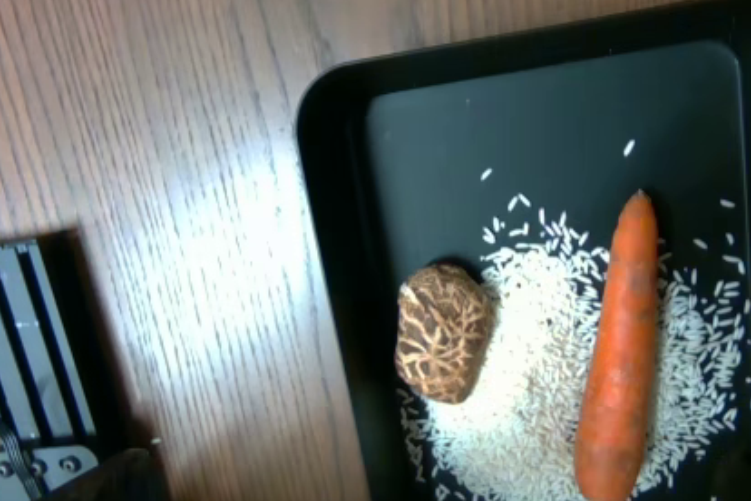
### Find the left/right offset of the black tray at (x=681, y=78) relative to the tips of the gripper. (in cm)
right 9.8 cm

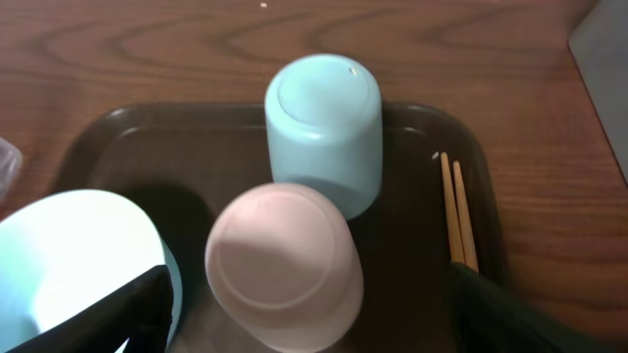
### Find the left/right offset of the light-blue cup at (x=324, y=99) relative to the tips of the gripper. (in cm)
right 0.6 cm

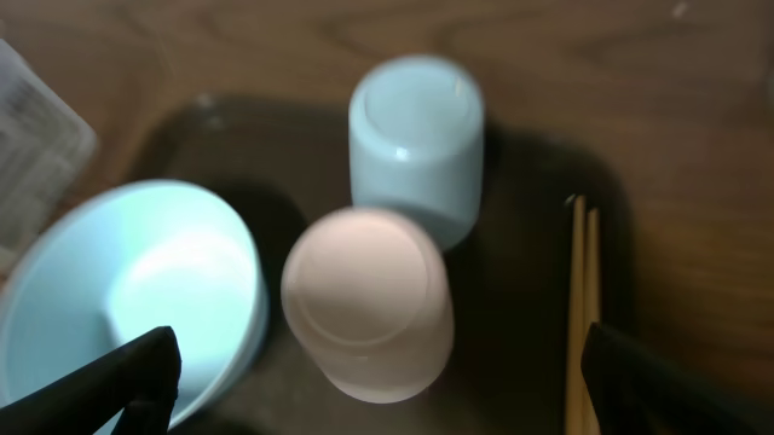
### Find the left/right offset of the black tray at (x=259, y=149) relative to the tips of the gripper. (in cm)
left 8.5 cm

